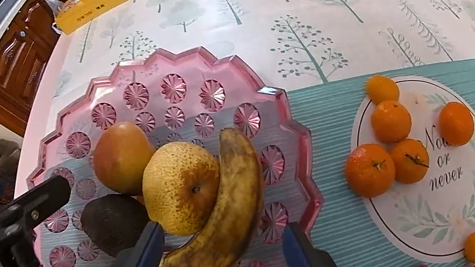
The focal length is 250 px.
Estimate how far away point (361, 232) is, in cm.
19.0
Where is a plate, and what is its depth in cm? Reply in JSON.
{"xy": [191, 94], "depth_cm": 23.3}
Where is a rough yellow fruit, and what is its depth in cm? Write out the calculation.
Pixel: (181, 175)
Opposite edges: (171, 233), (187, 142)
Size in pixels = √((187 - 171)² + (233 - 142)²) = 92 px
Real size ≈ 6.8 cm
Distance = focal length × real size / size in pixels = 250 × 6.8 / 92 = 18.5 cm
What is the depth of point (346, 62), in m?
0.253
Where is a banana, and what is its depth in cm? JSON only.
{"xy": [209, 254], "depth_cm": 16.3}
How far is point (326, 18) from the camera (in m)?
0.285
